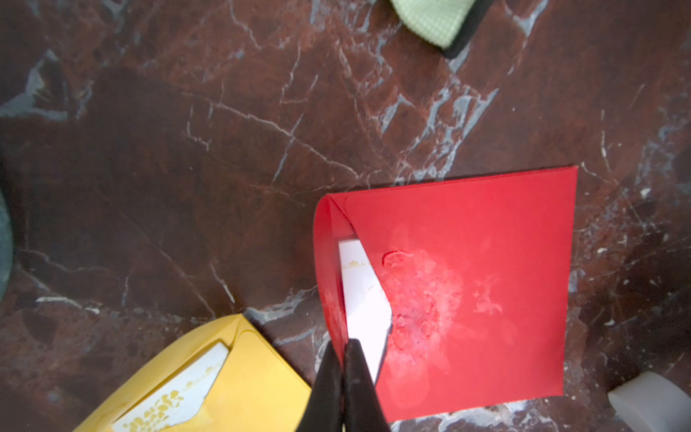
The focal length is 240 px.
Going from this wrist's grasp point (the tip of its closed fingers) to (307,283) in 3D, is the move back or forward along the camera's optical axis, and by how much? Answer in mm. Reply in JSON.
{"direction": "forward", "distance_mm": 18}

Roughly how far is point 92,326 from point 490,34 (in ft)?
0.699

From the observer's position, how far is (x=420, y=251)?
0.110 metres

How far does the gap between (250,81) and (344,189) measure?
0.182ft

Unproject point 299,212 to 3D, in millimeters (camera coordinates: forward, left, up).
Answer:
(107, 20, 1)

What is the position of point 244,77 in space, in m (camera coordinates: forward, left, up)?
(0.097, 0.040, 0.051)

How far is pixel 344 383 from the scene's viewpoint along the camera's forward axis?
73mm

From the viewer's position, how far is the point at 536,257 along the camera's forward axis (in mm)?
113

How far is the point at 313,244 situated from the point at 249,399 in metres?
0.081

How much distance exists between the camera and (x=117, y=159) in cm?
10.1

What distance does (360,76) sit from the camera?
0.321 feet

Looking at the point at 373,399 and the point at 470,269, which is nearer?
the point at 373,399

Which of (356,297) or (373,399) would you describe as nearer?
(373,399)

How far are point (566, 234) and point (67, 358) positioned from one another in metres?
0.244

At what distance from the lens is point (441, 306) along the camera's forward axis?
115 millimetres

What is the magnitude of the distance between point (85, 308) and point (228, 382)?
7.4 cm

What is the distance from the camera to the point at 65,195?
0.337 feet

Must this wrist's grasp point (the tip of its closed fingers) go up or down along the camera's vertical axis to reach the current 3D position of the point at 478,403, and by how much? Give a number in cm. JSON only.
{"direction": "down", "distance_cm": 4.2}

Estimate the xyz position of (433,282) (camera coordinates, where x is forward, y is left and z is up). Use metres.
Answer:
(0.112, -0.041, -0.029)

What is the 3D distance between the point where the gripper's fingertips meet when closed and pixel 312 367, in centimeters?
3.8

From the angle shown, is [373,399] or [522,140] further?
[522,140]

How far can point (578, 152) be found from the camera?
10.6 centimetres

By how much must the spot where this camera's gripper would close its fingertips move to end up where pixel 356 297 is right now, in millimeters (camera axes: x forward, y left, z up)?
(14, -6, 16)

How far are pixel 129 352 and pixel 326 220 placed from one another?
0.374ft

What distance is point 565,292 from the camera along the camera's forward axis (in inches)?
4.64
